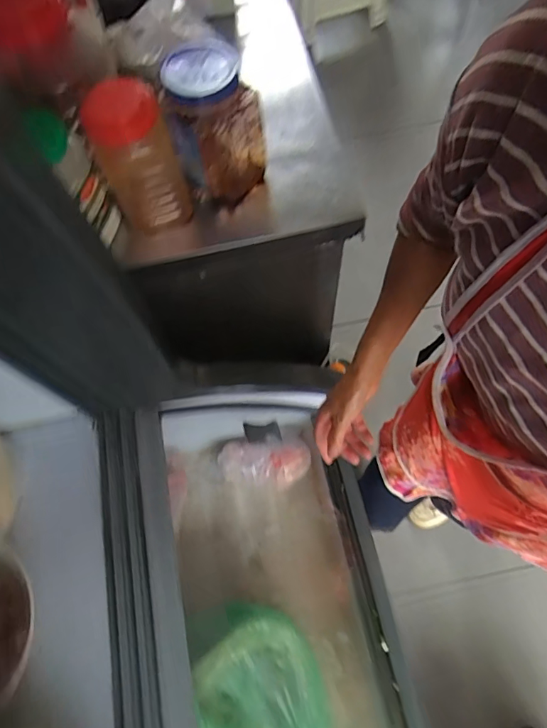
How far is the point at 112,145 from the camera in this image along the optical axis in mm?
549

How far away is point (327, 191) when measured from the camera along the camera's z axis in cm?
72.0

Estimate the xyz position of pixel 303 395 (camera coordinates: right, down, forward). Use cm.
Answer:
(5.1, 5.3, 77.1)

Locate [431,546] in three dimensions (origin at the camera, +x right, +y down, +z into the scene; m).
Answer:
(0.422, 0.488, 1.226)

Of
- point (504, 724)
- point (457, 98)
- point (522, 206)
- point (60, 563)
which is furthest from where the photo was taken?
point (504, 724)

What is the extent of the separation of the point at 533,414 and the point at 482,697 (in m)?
1.128

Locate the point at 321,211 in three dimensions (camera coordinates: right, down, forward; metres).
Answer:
(0.073, -0.232, 0.700)

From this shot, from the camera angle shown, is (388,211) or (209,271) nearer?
(209,271)

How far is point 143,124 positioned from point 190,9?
408 mm

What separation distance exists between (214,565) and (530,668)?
82.2 centimetres

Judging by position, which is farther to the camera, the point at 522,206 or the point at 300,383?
the point at 300,383

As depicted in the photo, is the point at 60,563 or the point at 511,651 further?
the point at 511,651

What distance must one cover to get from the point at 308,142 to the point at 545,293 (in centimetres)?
61.5

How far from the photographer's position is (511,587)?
1163 mm

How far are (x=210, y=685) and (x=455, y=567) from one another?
80.8 centimetres

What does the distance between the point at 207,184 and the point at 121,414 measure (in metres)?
0.364

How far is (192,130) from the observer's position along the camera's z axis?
626 mm

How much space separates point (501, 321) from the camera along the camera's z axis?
0.284 m

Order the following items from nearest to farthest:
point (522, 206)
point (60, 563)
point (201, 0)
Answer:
point (522, 206) < point (60, 563) < point (201, 0)

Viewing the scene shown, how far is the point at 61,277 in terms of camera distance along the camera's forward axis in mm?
366

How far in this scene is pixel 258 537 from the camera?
0.904 metres

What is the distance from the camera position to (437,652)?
114.2cm

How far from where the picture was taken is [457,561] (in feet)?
3.959
